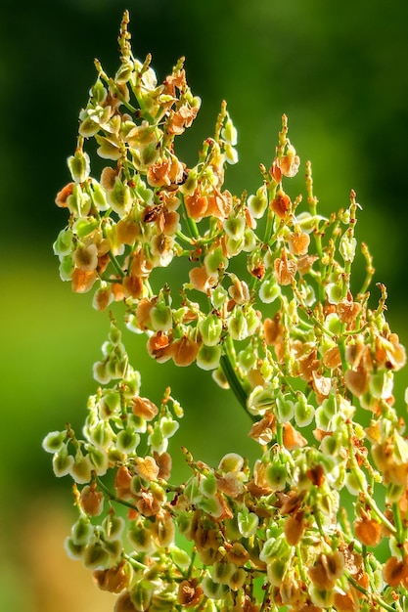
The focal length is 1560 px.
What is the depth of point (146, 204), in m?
0.19
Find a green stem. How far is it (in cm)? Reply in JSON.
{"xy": [234, 378], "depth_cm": 20.6}
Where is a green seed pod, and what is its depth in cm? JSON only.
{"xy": [120, 197], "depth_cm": 19.0}
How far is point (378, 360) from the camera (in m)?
0.17
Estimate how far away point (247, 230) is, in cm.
19.5
